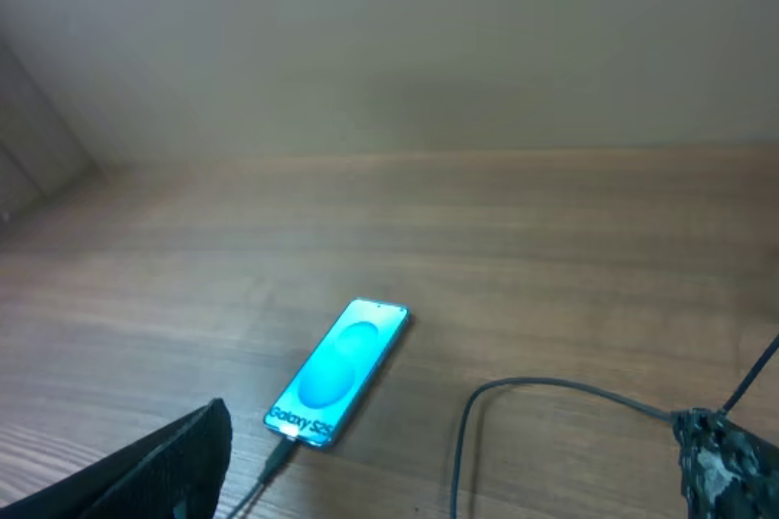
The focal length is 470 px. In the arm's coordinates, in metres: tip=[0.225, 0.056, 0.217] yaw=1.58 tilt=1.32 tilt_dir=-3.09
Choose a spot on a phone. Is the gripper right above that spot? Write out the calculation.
Phone: at (312, 408)
Spot straight below the gripper: below the picture
Offset right in the picture ≈ -0.156 m
Offset up in the picture ≈ 0.162 m
Picture right, in the arm's axes = (cos(yaw), sin(yaw)) = (cos(1.58), sin(1.58)) = (-0.009, 1.000)
Picture up, in the arm's axes = (-sin(yaw), cos(yaw)) = (-1.000, -0.009)
Move = offset right * picture right + offset up * picture up = -0.156 * (-0.009, 1.000) + 0.162 * (-1.000, -0.009) = (-0.161, -0.157) m
Goal = tip + move = (0.225, 0.056) + (-0.161, -0.157) = (0.064, -0.101) m
Distance to move = sqrt((-0.161)^2 + (-0.157)^2) = 0.225 m
Lined up (within 0.02 m)? 0.225 >= 0.02, so no
